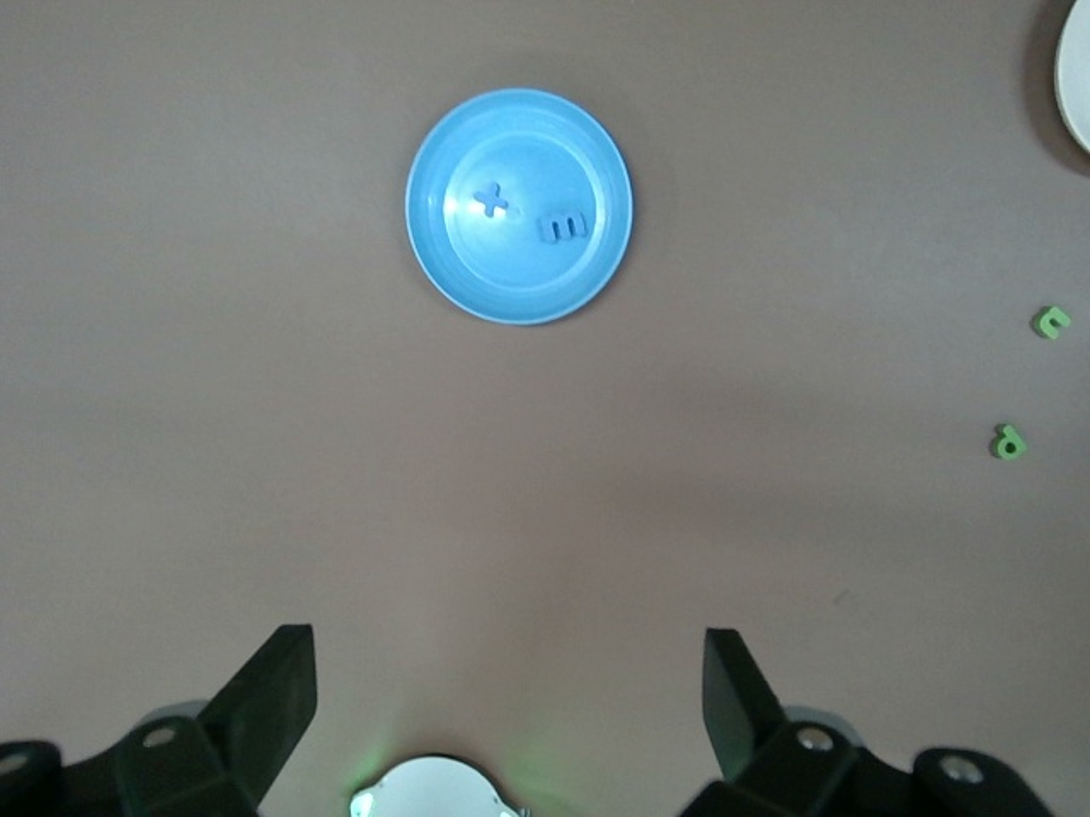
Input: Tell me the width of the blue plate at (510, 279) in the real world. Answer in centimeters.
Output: 20.0
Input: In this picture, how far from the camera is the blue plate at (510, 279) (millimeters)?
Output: 607
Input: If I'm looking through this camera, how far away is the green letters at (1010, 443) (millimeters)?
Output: 634
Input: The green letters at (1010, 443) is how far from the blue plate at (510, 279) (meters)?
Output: 0.507
